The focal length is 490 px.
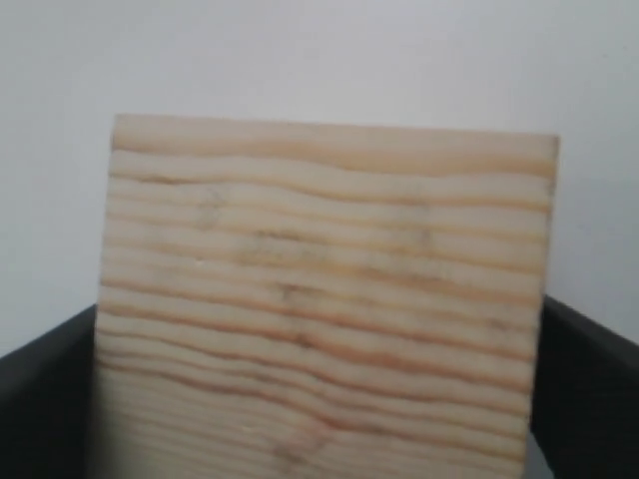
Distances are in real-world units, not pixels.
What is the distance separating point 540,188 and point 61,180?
0.625ft

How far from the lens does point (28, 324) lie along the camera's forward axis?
20.9 cm

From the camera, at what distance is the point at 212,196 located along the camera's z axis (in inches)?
3.24

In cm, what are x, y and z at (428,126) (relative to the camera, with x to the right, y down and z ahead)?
(3.5, -2.9, 15.7)

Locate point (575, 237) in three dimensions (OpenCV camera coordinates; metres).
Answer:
(0.075, 0.006, 0.144)

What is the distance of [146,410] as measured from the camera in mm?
83

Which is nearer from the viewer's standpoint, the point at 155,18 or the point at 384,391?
the point at 384,391

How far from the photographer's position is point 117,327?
0.279 ft

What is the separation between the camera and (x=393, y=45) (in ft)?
0.52

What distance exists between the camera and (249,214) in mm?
81

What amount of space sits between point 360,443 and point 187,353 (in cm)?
3.1

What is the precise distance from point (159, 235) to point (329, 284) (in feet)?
0.10

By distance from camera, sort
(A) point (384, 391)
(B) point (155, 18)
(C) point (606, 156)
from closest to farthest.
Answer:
(A) point (384, 391) < (C) point (606, 156) < (B) point (155, 18)

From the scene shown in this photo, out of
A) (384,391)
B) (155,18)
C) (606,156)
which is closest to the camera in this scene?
(384,391)

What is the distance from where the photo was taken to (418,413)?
73mm

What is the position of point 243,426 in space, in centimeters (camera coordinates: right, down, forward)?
(-1.2, 3.4, 7.9)

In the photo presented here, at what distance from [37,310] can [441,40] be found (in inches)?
7.47

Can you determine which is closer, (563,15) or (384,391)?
(384,391)

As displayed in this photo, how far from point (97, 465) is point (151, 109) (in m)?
0.14

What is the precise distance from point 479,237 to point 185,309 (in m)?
0.05

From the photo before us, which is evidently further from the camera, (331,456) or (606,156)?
(606,156)

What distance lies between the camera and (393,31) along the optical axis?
0.524 feet

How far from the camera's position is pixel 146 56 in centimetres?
19.0
